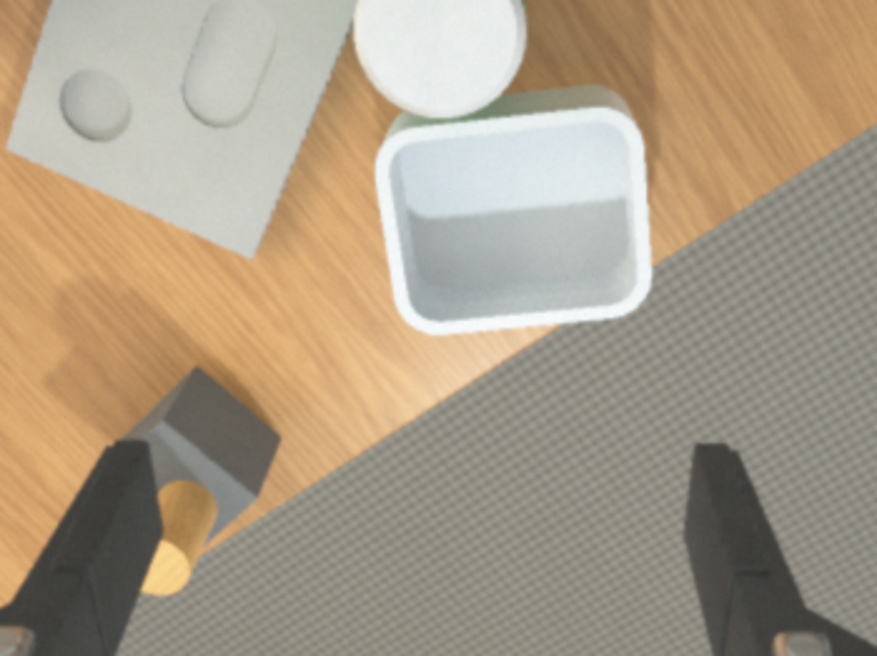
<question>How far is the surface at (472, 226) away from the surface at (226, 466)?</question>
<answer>19.1 centimetres</answer>
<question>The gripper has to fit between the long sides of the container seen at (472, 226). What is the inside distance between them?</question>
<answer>9.8 centimetres</answer>
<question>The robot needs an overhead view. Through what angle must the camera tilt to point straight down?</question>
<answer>24 degrees</answer>
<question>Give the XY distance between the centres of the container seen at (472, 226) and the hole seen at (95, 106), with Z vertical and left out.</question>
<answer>22.9 centimetres</answer>
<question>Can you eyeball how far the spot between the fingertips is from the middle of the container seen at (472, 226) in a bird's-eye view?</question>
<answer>7.3 centimetres</answer>
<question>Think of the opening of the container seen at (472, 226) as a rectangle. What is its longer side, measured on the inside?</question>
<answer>12.0 centimetres</answer>
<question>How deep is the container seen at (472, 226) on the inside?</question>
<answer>5.0 centimetres</answer>
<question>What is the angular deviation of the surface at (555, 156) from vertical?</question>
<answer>90 degrees</answer>
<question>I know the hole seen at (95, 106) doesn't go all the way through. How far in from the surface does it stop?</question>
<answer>0.5 centimetres</answer>
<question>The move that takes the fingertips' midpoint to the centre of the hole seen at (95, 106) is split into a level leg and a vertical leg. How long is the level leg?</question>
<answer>20.7 centimetres</answer>
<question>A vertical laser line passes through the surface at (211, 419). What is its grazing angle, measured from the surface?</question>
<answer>0 degrees</answer>
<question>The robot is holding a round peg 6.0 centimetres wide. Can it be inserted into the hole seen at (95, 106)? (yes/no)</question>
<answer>no</answer>
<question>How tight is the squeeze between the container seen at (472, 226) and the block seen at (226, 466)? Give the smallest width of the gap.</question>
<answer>13.3 centimetres</answer>
